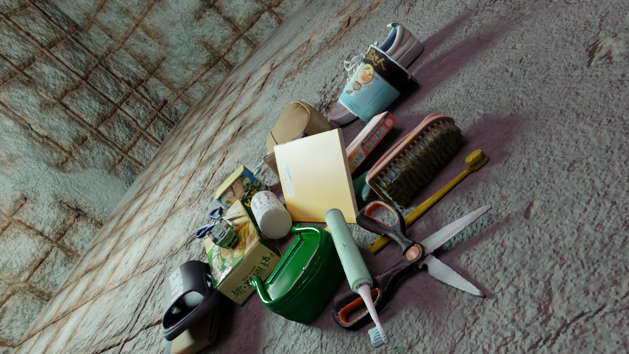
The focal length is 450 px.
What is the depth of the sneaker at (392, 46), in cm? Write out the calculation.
Edge pixels: (330, 119), (414, 36)
Real size across the line of sight ≈ 24.6 cm
Size in pixels = √((414 - 330)² + (119 - 36)²) = 118 px
Distance = focal length × real size / size in pixels = 450 × 24.6 / 118 = 93.8 cm
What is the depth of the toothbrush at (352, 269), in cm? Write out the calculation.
Edge pixels: (332, 208), (384, 344)
Real size across the line of sight ≈ 17.2 cm
Size in pixels = √((384 - 332)² + (344 - 208)²) = 146 px
Distance = focal length × real size / size in pixels = 450 × 17.2 / 146 = 53.0 cm
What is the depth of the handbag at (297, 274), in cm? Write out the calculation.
Edge pixels: (330, 234), (270, 311)
Real size across the line of sight ≈ 13.6 cm
Size in pixels = √((330 - 270)² + (311 - 234)²) = 98 px
Distance = focal length × real size / size in pixels = 450 × 13.6 / 98 = 62.4 cm
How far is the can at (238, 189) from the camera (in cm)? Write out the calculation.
Edge pixels: (220, 204), (253, 172)
Real size across the line of sight ≈ 10.5 cm
Size in pixels = √((253 - 220)² + (204 - 172)²) = 46 px
Distance = focal length × real size / size in pixels = 450 × 10.5 / 46 = 102.7 cm
